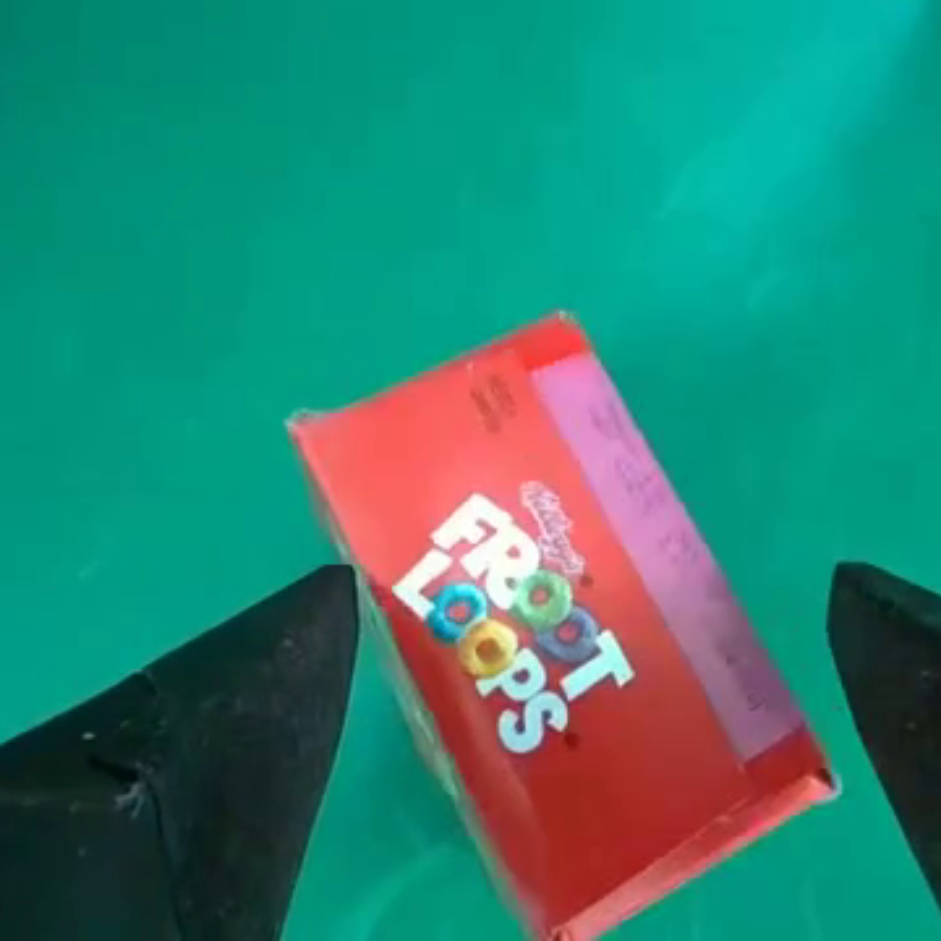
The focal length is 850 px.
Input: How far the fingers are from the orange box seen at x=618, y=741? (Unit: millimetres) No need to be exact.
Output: 17 millimeters
